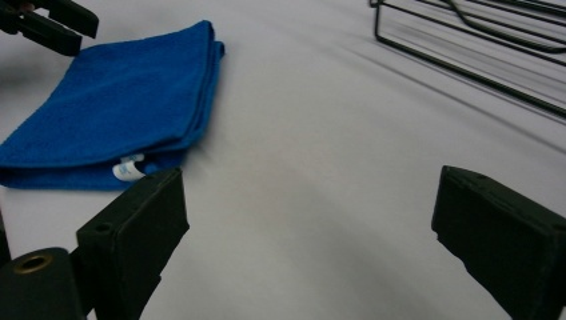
Taking depth into account, the small white tag located at (127,171) and the spot at (255,50) are 16 cm apart.
The camera is separated from the spot at (429,210) by 16 cm.
The camera sees the small white tag located at (127,171) at a depth of 19 cm.
The range from the camera to the spot at (234,223) is 17 cm.
A straight line from the spot at (546,24) to the spot at (59,86) would be 42 cm long.
The z-distance from the camera to the spot at (268,132) is 21 cm.
